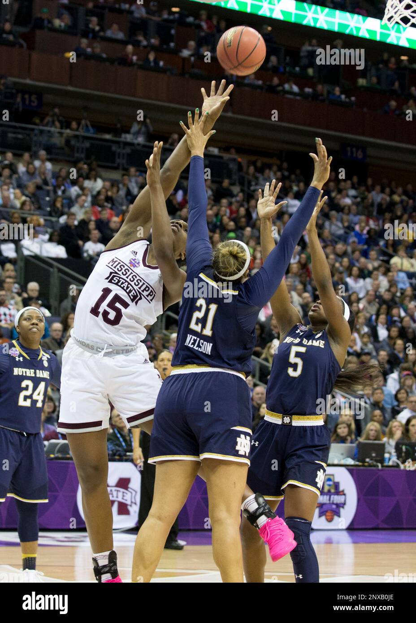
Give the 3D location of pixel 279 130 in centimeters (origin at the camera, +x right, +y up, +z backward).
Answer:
(232, 588, -2591)

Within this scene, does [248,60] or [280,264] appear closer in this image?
[280,264]

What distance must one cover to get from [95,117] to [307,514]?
67.7 ft

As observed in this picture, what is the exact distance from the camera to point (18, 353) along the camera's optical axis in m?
6.98

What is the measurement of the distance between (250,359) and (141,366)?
85 centimetres

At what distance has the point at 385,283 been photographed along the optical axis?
18969 mm

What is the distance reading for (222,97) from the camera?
512cm

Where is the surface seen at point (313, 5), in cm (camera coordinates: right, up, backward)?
(315, 917, -2391)

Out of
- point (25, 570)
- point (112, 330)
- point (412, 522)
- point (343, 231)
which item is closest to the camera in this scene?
point (112, 330)

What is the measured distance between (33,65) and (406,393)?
13.0 meters

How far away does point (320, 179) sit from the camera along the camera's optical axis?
513cm

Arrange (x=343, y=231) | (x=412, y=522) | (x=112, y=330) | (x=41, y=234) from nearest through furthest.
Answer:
1. (x=112, y=330)
2. (x=412, y=522)
3. (x=41, y=234)
4. (x=343, y=231)

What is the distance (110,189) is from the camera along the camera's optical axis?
1748 centimetres

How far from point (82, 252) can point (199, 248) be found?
11.0 meters

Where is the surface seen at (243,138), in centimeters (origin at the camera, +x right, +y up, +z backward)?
(117, 575, -2645)

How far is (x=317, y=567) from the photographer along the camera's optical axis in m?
5.16

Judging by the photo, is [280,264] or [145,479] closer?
[280,264]

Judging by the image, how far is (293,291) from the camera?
1664 centimetres

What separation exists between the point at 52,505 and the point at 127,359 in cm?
559

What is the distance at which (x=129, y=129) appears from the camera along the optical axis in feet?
80.8

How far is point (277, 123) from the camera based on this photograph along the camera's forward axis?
24906mm

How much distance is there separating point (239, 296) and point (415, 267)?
55.8 feet

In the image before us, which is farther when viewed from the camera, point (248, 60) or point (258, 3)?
point (258, 3)
